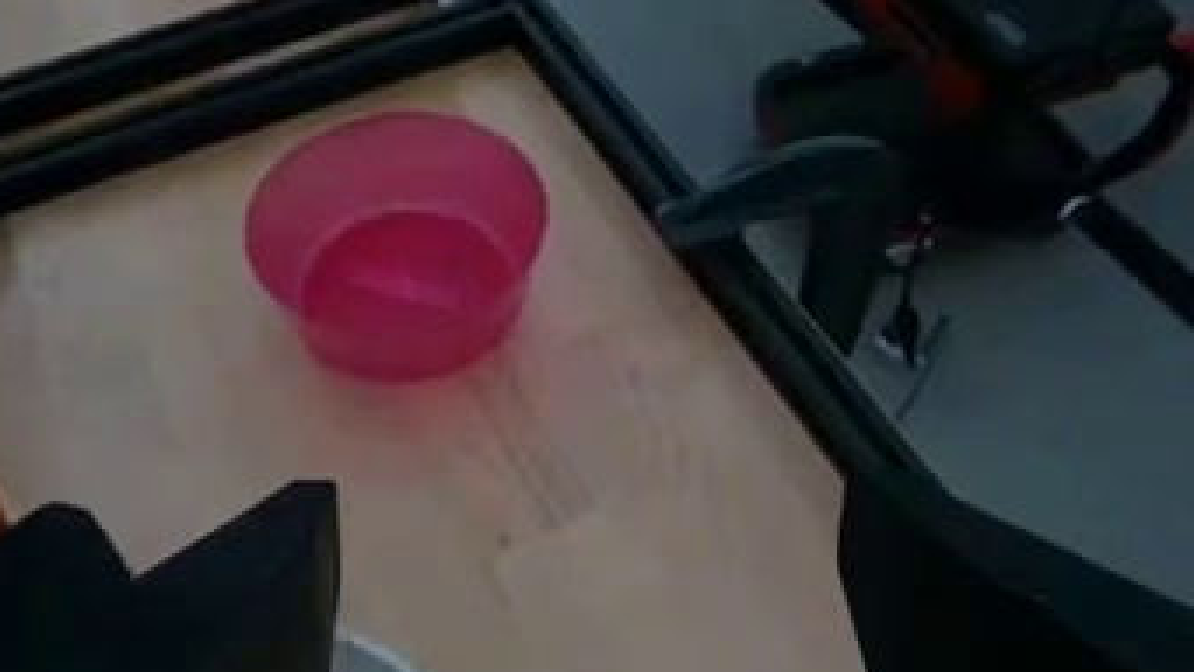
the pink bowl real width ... 0.115 meters
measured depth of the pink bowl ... 0.490 meters
